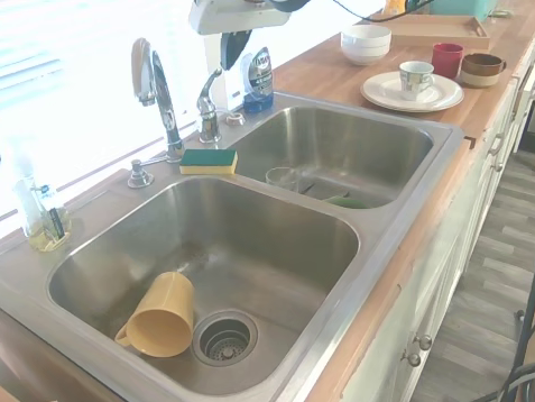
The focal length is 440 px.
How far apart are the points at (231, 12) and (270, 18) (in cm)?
9.2
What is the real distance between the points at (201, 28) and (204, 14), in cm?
2.7
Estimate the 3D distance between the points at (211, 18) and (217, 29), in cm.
2.8
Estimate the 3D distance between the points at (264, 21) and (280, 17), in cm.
3.7
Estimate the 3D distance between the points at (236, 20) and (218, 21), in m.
0.036
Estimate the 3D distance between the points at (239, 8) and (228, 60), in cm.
11.5
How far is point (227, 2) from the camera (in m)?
0.713
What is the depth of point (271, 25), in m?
0.818
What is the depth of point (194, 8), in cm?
70.6
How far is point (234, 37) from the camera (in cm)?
79.7
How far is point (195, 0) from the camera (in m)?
0.693
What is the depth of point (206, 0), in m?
0.688
